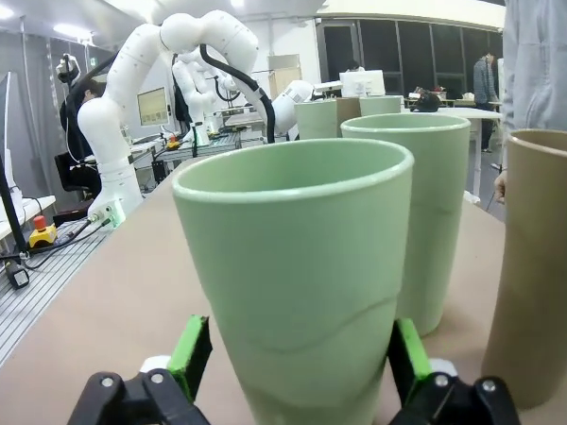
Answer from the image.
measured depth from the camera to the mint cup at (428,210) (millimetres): 193
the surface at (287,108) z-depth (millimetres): 957
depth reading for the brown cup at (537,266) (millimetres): 132
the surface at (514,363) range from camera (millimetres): 153
